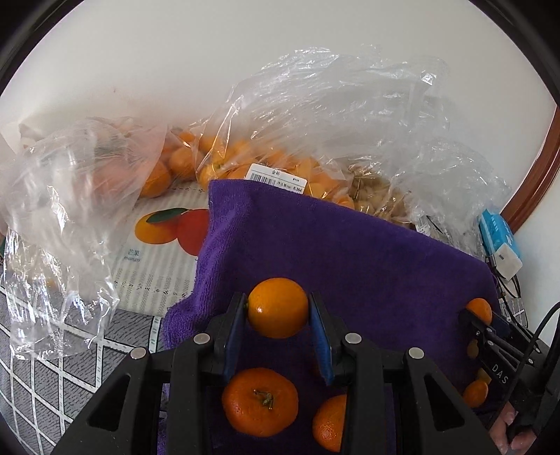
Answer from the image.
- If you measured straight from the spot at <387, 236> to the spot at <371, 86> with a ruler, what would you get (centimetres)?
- roughly 15.8 cm
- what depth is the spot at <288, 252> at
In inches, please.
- 6.7 in, roughly.
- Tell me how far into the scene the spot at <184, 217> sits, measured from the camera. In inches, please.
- 7.4 in or so.
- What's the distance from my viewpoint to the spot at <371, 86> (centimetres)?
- It's about 16.3 cm away.
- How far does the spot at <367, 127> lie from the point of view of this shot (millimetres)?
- About 206 mm.
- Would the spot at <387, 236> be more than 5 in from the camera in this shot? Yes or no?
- yes
